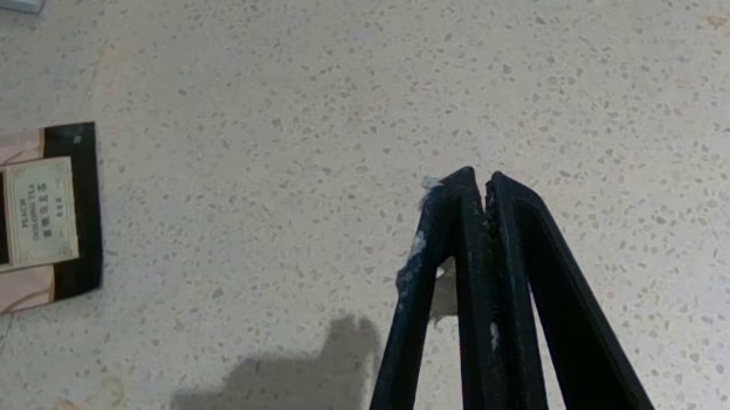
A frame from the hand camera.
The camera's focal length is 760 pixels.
(1) Report the depth value at the spot at pixel x=679, y=293. Don't use digits.
Solution: three hundred thirteen millimetres
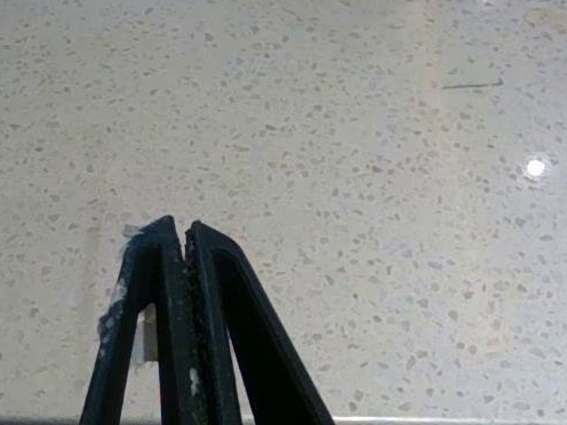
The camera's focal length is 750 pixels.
(2) Report the depth value at the spot at pixel x=413, y=104. Don't use digits.
Solution: three hundred thirty-five millimetres
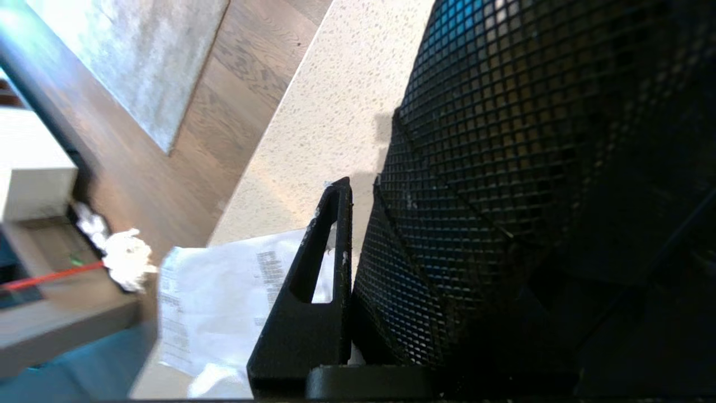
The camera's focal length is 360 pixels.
(3) Report the depth value at the spot at pixel x=258, y=64. Don't use digits.
Solution: one thousand five hundred twenty-seven millimetres
